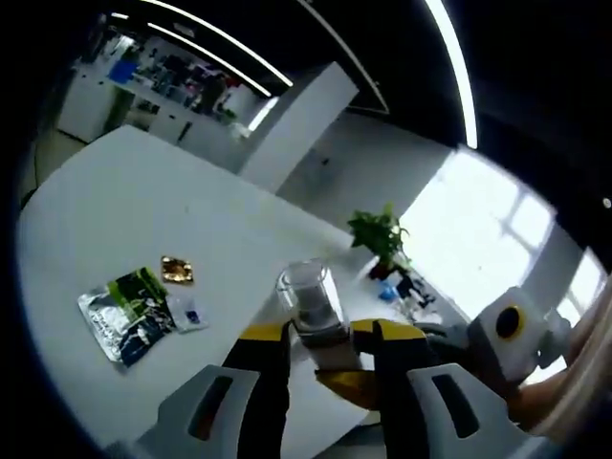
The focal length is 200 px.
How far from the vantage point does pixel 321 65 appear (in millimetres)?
2102

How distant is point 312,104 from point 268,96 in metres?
2.979

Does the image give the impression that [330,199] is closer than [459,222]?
No

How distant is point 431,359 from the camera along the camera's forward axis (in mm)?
62

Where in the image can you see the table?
(142, 211)

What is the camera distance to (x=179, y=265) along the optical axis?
0.993ft

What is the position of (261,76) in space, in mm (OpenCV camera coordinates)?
(-1623, -4055, 3787)

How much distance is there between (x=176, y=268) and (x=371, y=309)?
0.675m

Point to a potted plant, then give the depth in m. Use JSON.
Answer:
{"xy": [381, 234], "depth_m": 1.025}

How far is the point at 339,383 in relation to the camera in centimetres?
9.4

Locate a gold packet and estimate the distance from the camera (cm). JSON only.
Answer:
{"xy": [177, 271], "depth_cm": 28.9}

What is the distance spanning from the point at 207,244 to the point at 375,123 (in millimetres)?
3230

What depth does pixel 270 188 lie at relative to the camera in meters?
2.938

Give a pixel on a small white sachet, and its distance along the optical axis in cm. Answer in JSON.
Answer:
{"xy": [187, 312], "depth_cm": 24.2}

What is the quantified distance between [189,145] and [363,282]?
1.207 m

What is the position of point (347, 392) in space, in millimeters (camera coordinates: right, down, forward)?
(13, 90, 90)

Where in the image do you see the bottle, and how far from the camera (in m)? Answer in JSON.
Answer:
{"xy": [310, 299], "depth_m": 0.092}

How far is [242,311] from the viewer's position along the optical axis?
0.336m

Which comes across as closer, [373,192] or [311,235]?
[311,235]

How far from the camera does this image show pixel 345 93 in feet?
7.869

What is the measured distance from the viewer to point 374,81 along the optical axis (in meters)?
2.185

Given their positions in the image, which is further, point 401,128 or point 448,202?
point 401,128
